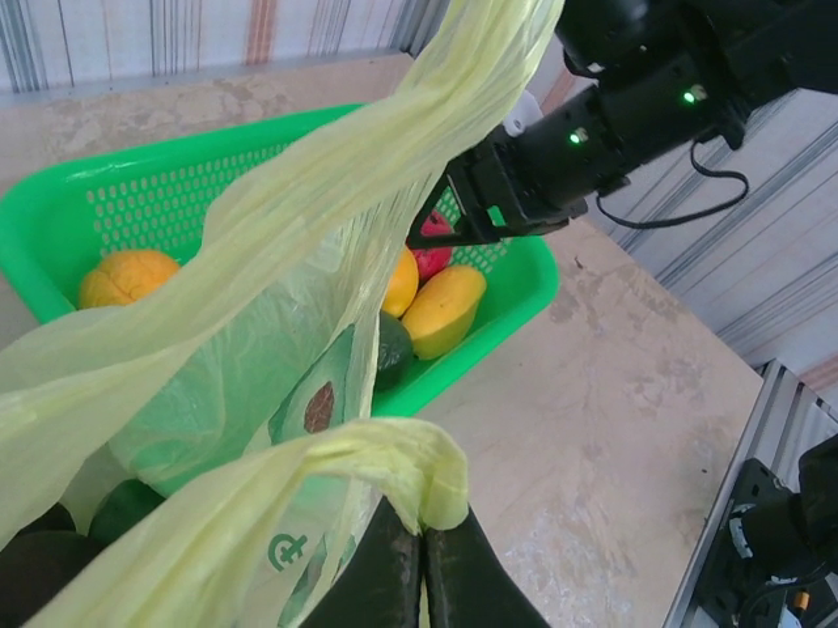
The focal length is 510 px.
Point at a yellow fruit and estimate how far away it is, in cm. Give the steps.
Position in the image: (437, 321)
Opposite edges: (418, 295), (469, 327)
Size in pixels = √((469 - 418)² + (327 - 295)²) = 60 px
Actual size ≈ 5.3 cm
Distance = focal length · actual size / size in pixels = 510 · 5.3 / 60 = 45.0 cm
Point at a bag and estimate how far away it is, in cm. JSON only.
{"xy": [245, 356], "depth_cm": 23.6}
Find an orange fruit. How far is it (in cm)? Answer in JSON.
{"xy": [402, 287], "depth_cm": 43.6}
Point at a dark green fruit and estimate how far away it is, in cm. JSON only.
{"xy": [39, 561], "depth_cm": 21.5}
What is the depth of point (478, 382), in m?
0.48
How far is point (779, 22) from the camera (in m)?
0.21
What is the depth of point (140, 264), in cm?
33.2
